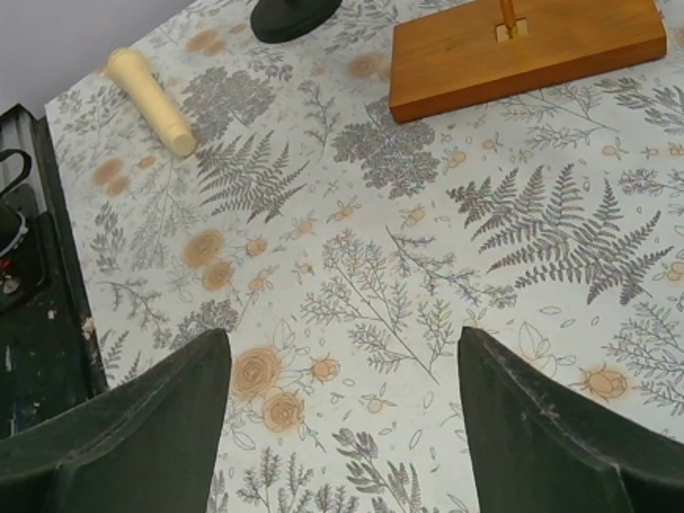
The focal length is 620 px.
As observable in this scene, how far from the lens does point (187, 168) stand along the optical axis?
2.017ft

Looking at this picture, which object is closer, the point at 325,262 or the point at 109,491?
the point at 109,491

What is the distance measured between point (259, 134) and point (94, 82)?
0.36 m

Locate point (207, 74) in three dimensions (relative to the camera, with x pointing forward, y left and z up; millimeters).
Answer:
(713, 155, 210)

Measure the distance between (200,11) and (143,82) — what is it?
0.19 meters

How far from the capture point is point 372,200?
48.4 cm

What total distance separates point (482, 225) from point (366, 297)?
9.5cm

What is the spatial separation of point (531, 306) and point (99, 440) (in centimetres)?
32.9

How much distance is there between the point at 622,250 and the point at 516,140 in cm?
12.8

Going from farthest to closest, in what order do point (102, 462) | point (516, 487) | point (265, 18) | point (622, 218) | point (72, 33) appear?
point (72, 33) → point (265, 18) → point (622, 218) → point (516, 487) → point (102, 462)

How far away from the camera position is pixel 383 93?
0.56 meters

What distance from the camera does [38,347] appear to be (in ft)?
1.78

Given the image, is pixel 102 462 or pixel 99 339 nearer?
pixel 102 462

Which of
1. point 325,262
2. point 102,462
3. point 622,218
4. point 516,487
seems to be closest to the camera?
point 102,462

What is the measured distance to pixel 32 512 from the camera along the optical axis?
58 mm

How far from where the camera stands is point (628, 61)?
0.46 metres

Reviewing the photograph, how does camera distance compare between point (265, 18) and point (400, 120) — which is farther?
point (265, 18)

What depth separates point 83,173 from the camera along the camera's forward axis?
693 millimetres

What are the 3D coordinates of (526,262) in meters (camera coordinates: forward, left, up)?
(0.395, -0.119, -0.004)

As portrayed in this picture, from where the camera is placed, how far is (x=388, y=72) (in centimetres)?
57.7

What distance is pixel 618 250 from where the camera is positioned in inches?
14.71

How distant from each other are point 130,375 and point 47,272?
0.638 ft

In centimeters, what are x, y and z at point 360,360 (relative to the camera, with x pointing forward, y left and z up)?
(40.1, -1.2, -6.7)
